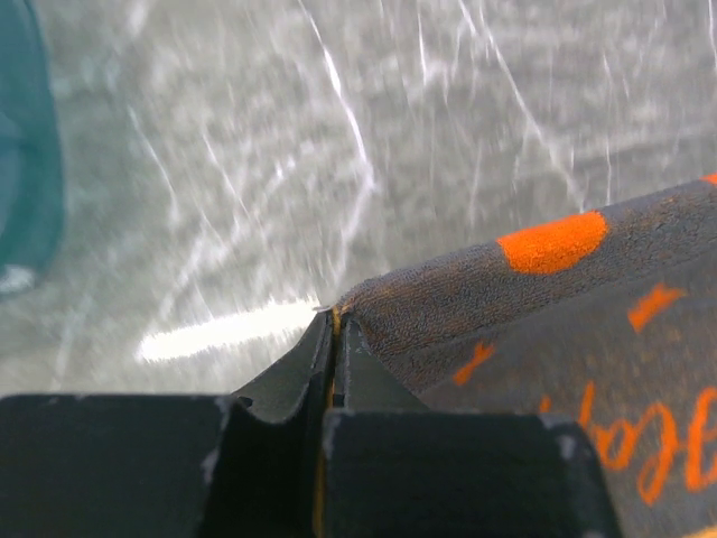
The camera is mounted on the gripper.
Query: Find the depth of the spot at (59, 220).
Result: Roughly 26.7 centimeters from the viewpoint.
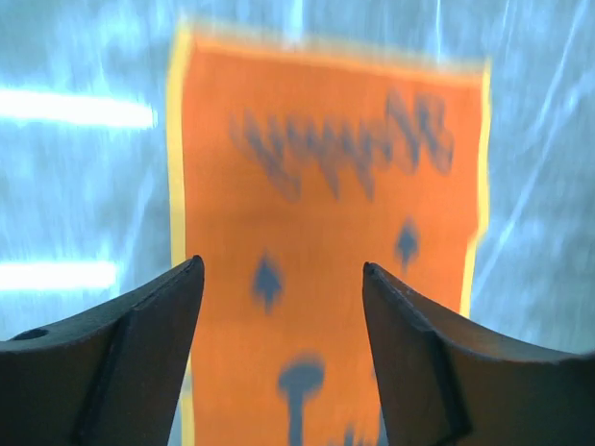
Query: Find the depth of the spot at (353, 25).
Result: Roughly 26.0 centimeters from the viewpoint.
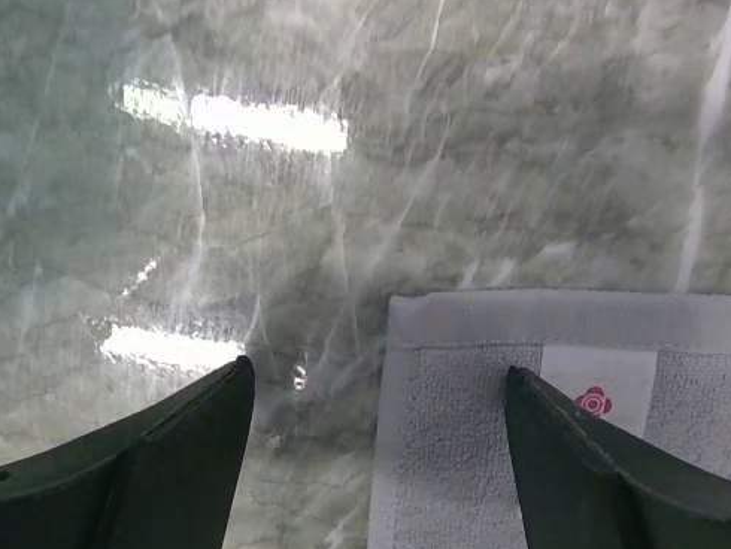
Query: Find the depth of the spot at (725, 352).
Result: Roughly 14.6 centimeters from the viewpoint.
